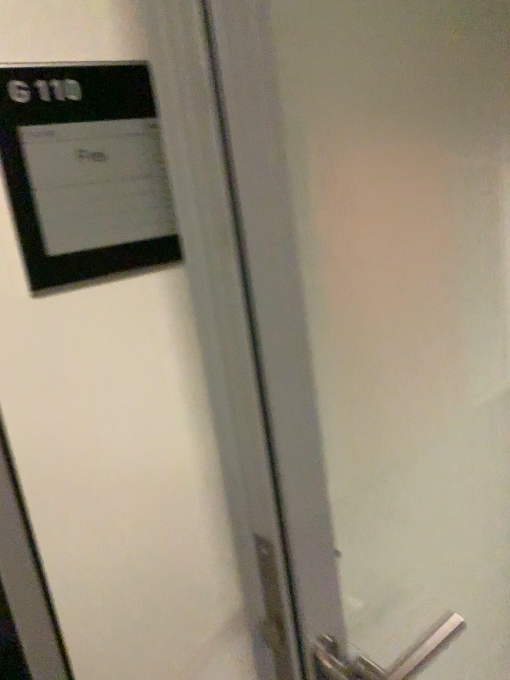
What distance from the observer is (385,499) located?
0.96 meters

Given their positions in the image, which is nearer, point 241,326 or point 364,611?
point 241,326

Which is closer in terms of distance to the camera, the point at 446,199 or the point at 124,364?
the point at 124,364

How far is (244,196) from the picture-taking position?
54 centimetres

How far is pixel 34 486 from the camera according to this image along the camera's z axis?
0.61 m

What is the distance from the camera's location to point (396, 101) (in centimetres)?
84

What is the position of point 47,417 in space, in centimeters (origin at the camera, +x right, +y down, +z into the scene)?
(-22, 9, 61)

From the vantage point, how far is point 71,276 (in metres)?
0.58

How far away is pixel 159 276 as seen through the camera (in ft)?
2.15

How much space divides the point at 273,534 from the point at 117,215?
1.25 feet

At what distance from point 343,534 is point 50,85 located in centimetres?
75

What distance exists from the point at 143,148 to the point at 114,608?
529 mm

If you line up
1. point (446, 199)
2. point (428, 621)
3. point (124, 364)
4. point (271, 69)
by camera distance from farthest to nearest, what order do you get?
point (428, 621)
point (446, 199)
point (124, 364)
point (271, 69)

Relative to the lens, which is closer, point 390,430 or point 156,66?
point 156,66

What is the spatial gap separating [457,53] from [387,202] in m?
0.28

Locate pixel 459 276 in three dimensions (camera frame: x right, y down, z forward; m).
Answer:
(0.35, -0.10, 0.96)

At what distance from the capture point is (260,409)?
0.59m

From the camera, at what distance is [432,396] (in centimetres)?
98

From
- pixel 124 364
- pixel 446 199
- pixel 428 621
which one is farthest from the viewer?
pixel 428 621

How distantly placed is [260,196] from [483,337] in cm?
65

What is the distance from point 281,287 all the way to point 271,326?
41mm

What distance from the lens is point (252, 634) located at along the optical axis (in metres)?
0.74

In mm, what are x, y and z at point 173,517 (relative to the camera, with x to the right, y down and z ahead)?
(-99, 227, 700)
